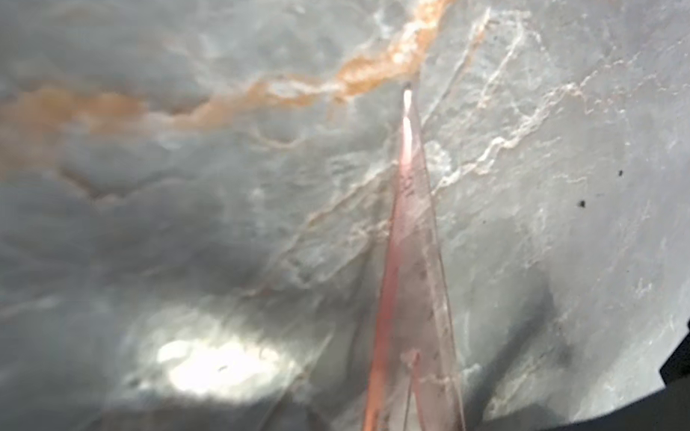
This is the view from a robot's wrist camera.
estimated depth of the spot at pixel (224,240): 7.8cm.
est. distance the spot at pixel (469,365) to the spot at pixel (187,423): 7.1cm.
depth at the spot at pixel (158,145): 6.9cm.
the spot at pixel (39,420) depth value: 6.8cm.
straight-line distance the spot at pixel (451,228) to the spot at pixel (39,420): 7.7cm.
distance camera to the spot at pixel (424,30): 9.3cm.
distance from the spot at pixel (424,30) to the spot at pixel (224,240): 5.1cm.
